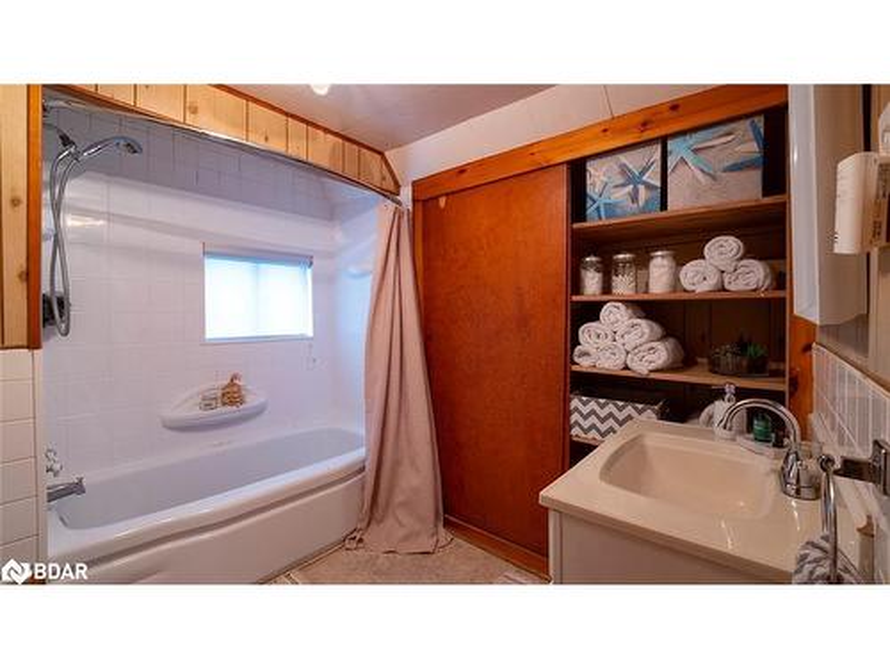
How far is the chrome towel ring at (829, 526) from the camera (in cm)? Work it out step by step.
Edges: (828, 454), (830, 584)
Actual size ≈ 14.8 cm
Size in pixels = √((830 − 828)² + (584 − 454)²) = 130 px
Focal length ≈ 350 px
Depth = focal length × actual size / size in pixels = 350 × 14.8 / 130 = 39.8 cm
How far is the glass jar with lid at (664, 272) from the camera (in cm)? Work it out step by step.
Edges: (662, 249), (662, 293)
Actual size ≈ 14.0 cm
Size in pixels = 293 − 249 = 44 px
Depth = focal length × actual size / size in pixels = 350 × 14.0 / 44 = 111.4 cm
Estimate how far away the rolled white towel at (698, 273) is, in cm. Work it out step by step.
Edges: (678, 275), (722, 275)
Actual size ≈ 13.0 cm
Size in pixels = 722 − 678 = 44 px
Depth = focal length × actual size / size in pixels = 350 × 13.0 / 44 = 103.4 cm
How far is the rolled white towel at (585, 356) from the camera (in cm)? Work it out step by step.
Edges: (572, 355), (596, 356)
Actual size ≈ 8.6 cm
Size in pixels = √((596 − 572)² + (356 − 355)²) = 24 px
Depth = focal length × actual size / size in pixels = 350 × 8.6 / 24 = 125.4 cm
